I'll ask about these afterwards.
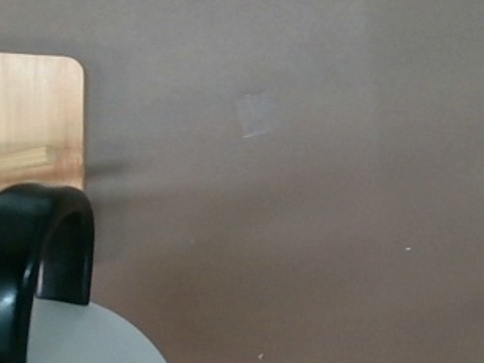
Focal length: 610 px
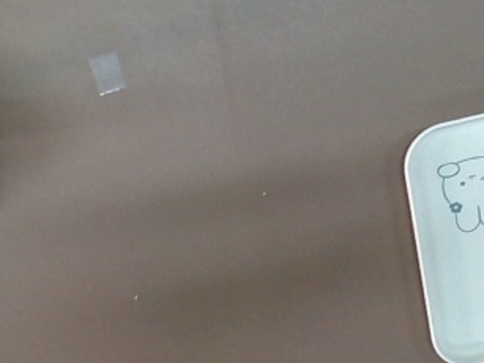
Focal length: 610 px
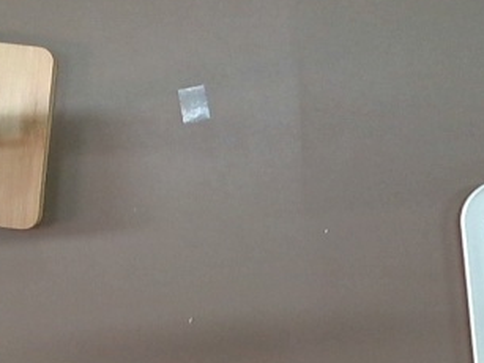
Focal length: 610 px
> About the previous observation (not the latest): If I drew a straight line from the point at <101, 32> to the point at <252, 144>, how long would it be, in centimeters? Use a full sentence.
The distance separating the point at <101, 32> and the point at <252, 144> is roughly 15.1 cm.
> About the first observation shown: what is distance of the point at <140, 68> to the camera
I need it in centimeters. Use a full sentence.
Along the camera's viewing axis, the point at <140, 68> is 45.8 cm out.
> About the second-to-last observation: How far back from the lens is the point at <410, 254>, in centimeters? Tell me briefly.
The depth of the point at <410, 254> is 53.5 cm.
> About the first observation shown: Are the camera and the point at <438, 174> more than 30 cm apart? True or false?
True
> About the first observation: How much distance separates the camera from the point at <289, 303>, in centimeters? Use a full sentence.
As far as I can tell, the point at <289, 303> is 48.6 cm from the camera.
